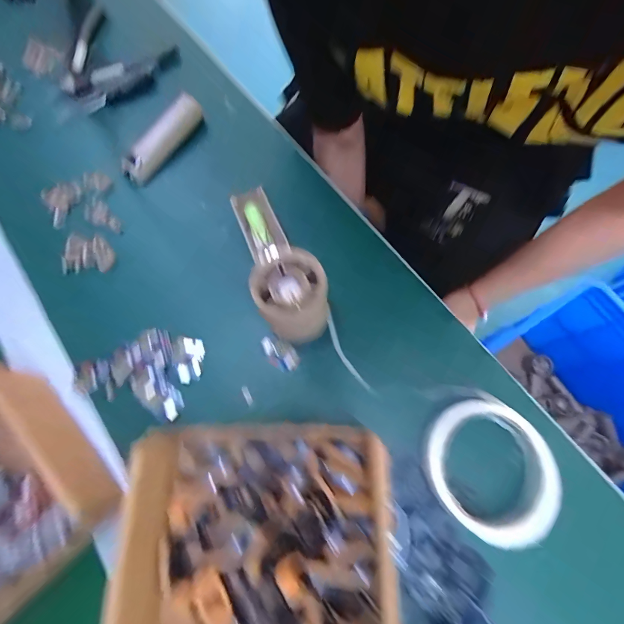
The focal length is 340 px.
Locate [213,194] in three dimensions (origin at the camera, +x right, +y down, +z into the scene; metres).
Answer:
(-0.113, -0.136, 0.388)

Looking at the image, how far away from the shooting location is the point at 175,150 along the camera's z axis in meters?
0.361

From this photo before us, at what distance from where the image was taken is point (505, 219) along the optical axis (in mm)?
460

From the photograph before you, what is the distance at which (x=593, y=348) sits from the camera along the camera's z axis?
2.550 ft

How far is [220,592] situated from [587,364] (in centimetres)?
93.7

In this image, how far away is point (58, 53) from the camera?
40.9 cm

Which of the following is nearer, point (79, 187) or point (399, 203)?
point (79, 187)

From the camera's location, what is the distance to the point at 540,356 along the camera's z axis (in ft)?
3.001

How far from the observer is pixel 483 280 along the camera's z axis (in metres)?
0.412

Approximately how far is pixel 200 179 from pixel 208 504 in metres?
0.319

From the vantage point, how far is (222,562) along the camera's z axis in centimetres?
23.4

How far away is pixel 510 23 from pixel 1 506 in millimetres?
560

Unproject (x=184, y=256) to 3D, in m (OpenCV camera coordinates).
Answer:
(-0.149, -0.065, 0.392)

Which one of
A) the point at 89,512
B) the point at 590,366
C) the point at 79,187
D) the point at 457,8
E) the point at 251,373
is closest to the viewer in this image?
the point at 89,512

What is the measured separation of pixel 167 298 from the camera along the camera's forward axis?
392 mm

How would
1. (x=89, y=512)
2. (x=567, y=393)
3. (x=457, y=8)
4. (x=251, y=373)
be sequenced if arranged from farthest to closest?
(x=567, y=393) → (x=251, y=373) → (x=457, y=8) → (x=89, y=512)

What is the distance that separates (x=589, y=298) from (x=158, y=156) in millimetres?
846

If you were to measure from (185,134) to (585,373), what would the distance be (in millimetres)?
1001

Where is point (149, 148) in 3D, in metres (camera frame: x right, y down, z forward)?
(-0.172, -0.173, 0.356)

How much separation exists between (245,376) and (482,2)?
1.555 ft

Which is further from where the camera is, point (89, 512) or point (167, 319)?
point (167, 319)

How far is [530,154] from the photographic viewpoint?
0.428m
